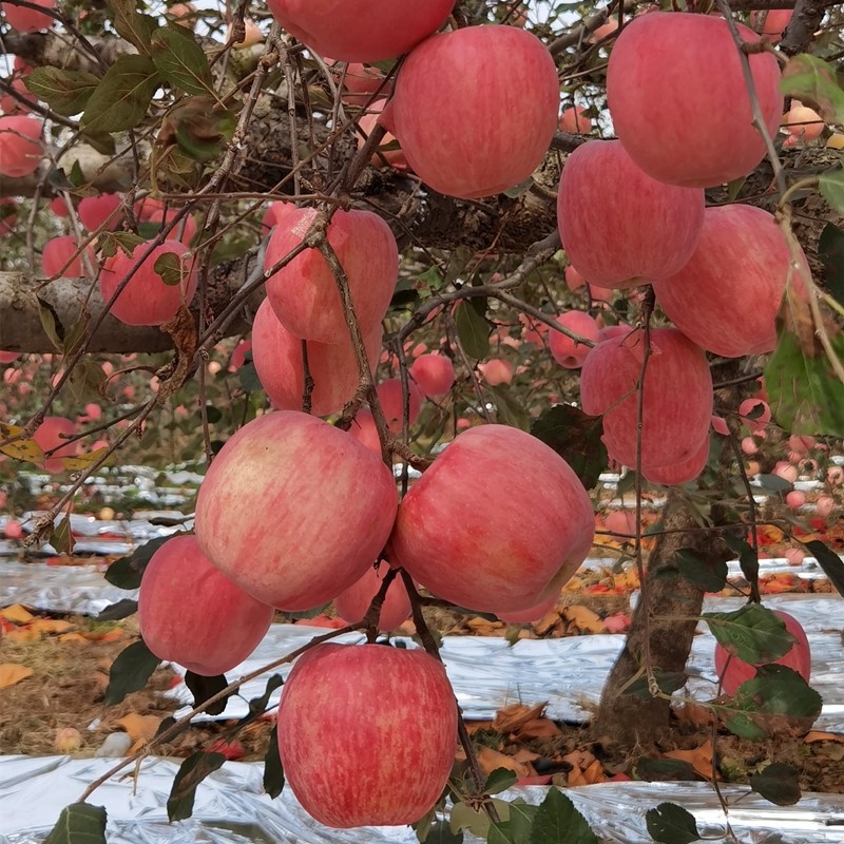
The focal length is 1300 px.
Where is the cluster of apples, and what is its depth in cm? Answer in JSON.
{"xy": [674, 236], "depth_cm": 62.0}
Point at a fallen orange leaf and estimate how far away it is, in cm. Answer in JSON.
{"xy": [516, 716], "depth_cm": 162.8}
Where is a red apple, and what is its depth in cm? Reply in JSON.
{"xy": [494, 522], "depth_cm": 56.6}
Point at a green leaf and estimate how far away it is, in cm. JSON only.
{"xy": [773, 705], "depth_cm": 77.0}
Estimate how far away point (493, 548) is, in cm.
56.6
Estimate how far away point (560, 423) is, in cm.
77.0
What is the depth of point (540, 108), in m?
0.56
